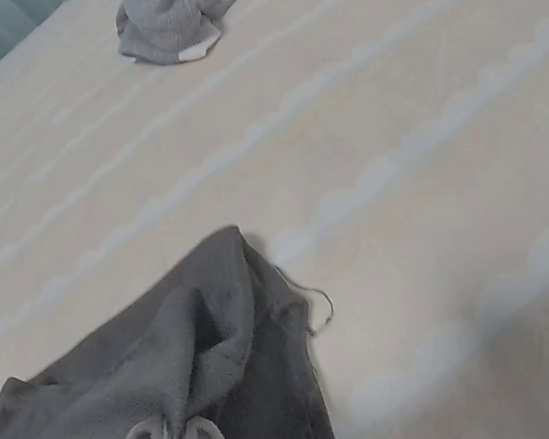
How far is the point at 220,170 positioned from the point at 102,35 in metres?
0.41

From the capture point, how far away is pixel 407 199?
160 millimetres

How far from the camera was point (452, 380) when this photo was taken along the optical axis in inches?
4.60

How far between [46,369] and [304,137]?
193 millimetres

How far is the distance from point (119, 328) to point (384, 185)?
0.14 m

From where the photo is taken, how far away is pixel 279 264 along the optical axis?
163 millimetres

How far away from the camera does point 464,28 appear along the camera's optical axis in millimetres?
205

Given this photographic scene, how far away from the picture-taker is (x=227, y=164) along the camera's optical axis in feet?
0.68

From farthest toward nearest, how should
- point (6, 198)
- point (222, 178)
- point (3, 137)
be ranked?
point (3, 137), point (6, 198), point (222, 178)

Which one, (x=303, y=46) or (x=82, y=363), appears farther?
(x=303, y=46)

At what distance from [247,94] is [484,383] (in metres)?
0.21

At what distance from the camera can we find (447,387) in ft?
0.38

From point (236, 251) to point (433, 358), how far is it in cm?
8.5

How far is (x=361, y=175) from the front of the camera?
174 millimetres

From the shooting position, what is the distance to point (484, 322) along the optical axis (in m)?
0.12

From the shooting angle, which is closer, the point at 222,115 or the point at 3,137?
the point at 222,115

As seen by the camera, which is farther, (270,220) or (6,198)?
(6,198)

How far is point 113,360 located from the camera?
0.494 feet

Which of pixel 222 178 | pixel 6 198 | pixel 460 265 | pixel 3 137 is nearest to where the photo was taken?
pixel 460 265

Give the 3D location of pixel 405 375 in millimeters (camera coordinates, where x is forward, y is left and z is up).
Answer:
(123, -48, -53)

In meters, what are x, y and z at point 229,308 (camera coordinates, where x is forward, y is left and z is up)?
(0.138, 0.017, -0.034)

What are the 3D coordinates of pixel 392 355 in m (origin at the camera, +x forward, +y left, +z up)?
(0.128, -0.045, -0.048)

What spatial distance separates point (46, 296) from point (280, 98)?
20.0 cm
